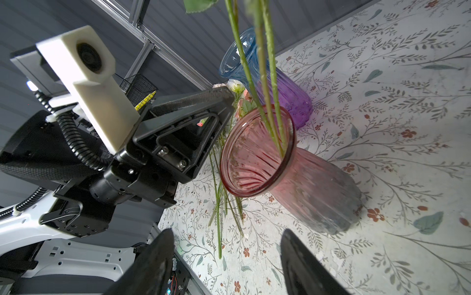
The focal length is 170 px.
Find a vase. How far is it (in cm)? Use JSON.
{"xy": [319, 194], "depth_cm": 20.0}
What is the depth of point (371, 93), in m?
0.31
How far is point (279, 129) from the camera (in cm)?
16.7
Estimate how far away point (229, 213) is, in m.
0.46
